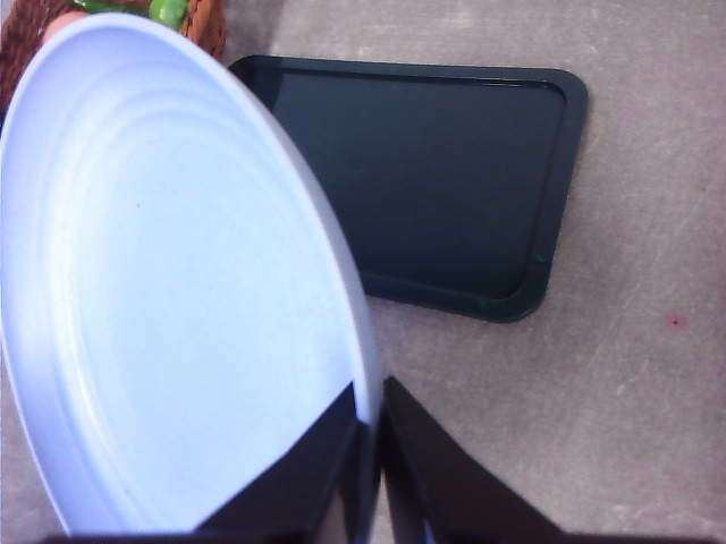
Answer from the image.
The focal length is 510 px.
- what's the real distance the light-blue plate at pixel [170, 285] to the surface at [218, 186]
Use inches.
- 1.8 inches
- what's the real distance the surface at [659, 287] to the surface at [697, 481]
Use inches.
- 3.7 inches
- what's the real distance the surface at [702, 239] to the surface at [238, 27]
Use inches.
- 15.0 inches
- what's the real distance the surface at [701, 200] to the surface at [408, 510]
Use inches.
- 10.7 inches
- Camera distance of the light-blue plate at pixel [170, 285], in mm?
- 177 millimeters
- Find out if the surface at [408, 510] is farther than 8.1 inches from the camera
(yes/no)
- no
